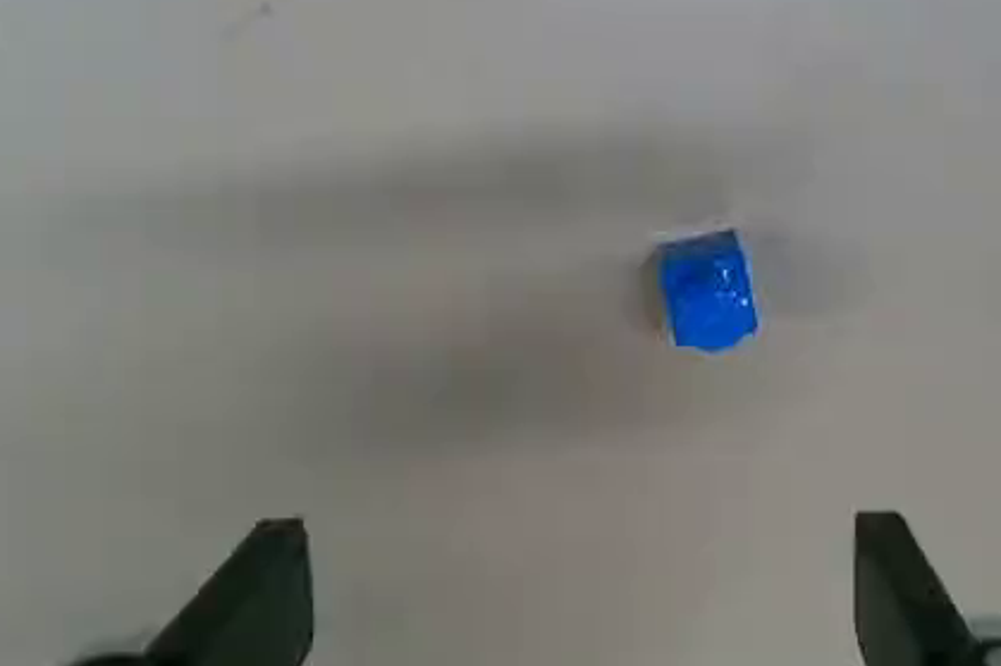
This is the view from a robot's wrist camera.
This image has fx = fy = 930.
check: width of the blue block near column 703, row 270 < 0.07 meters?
Yep

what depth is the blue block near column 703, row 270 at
It's about 33.6 centimeters away.

